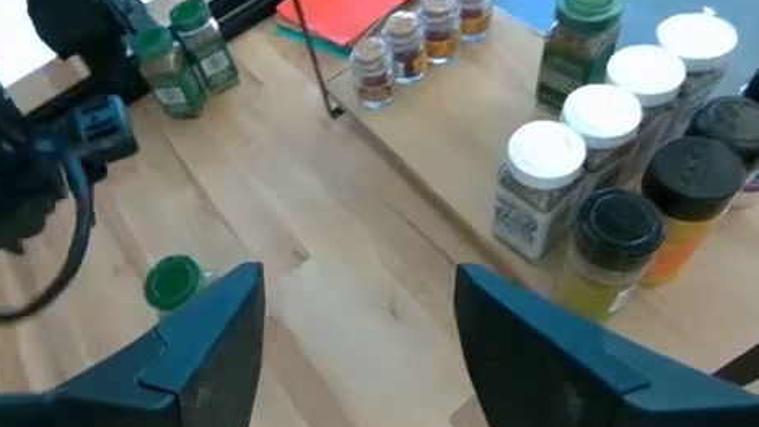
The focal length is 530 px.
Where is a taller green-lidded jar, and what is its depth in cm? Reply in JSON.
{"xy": [196, 26], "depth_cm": 57.6}
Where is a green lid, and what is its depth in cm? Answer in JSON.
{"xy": [175, 276], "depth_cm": 38.2}
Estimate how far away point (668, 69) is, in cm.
33.6
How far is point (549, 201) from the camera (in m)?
0.33
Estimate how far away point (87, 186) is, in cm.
36.5
